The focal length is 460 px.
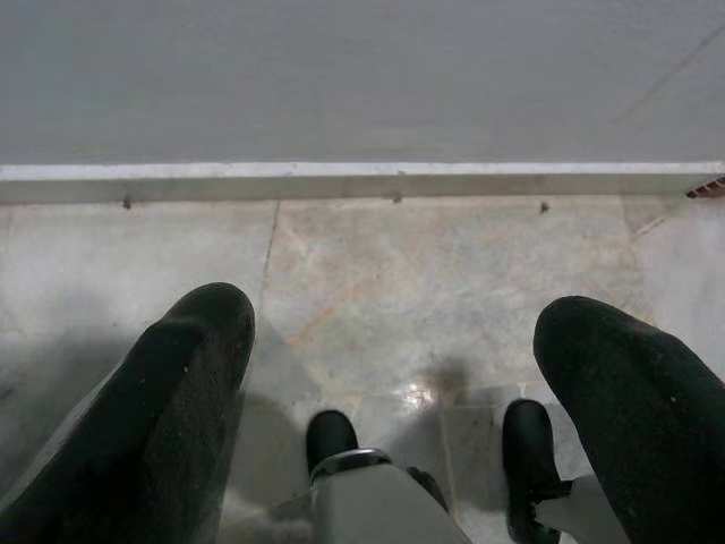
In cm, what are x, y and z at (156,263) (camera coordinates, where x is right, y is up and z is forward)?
(-29.2, 1.5, 63.1)

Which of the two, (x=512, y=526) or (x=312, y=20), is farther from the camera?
(x=512, y=526)

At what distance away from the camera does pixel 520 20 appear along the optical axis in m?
0.362

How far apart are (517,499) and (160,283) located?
0.560 meters

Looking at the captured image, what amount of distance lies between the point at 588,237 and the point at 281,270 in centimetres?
48.3

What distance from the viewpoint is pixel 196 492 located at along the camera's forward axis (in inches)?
2.87

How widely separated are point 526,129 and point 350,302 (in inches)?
12.63

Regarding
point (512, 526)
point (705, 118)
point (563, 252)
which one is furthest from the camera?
point (563, 252)

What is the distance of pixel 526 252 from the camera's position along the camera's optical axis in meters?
0.710

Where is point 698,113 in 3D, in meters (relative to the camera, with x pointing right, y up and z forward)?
(0.380, 0.186, 0.527)

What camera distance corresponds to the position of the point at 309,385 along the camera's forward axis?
2.070ft

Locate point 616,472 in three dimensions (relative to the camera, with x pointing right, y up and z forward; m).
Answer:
(0.041, -0.032, 0.075)

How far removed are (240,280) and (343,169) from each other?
0.691 feet

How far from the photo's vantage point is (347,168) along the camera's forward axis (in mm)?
603

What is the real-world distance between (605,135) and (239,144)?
0.443 meters

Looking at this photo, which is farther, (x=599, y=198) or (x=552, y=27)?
(x=599, y=198)

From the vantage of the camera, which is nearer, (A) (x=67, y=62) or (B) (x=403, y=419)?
(A) (x=67, y=62)

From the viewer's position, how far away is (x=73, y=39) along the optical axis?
347 mm

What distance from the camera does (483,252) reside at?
70.0 centimetres

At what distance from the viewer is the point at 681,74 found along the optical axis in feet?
1.466

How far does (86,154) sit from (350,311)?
1.246 ft

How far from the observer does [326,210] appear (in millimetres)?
676

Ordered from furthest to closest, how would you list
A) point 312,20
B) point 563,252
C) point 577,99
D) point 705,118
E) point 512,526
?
point 563,252
point 512,526
point 705,118
point 577,99
point 312,20
